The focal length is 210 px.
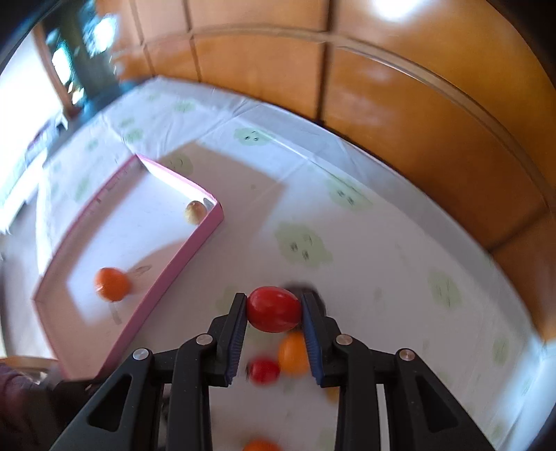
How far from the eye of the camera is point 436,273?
0.205 meters

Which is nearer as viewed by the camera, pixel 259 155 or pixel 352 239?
pixel 352 239

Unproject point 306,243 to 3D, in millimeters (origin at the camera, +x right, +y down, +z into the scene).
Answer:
(34, 1, 223)

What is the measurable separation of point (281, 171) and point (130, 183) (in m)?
0.222

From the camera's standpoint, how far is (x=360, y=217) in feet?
0.775

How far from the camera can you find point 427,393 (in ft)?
0.146

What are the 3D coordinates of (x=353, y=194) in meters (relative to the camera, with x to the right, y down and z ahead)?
(0.099, -0.060, 0.249)

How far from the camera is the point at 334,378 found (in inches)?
2.50

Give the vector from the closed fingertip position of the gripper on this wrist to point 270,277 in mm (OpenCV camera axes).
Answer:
(-5, -1, 79)

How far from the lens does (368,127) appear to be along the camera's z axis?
0.268 metres

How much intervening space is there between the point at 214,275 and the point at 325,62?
33.1 cm

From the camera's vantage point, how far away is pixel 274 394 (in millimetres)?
160

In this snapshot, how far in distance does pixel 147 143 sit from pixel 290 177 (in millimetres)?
262

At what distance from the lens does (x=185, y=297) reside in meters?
0.197

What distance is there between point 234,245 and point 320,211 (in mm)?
103

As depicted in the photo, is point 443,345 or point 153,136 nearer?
point 443,345

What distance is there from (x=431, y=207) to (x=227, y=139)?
31.7 cm

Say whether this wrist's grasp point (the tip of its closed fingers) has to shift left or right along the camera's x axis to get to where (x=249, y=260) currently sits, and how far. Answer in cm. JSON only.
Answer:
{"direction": "left", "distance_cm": 2.6}

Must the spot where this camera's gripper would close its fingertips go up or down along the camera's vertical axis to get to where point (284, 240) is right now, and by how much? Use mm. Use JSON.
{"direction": "up", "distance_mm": 38}

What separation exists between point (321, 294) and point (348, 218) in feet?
0.311

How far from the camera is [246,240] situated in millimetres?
224

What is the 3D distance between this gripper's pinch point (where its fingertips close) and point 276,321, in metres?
0.026

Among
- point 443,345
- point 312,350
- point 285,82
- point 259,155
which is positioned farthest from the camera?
point 285,82

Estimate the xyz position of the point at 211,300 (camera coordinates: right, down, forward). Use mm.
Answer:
(-61, 57, 198)

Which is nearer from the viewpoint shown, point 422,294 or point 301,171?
point 422,294

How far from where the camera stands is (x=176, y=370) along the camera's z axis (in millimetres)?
58

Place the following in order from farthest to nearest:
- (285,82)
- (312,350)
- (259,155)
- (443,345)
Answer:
(285,82) > (259,155) > (443,345) > (312,350)
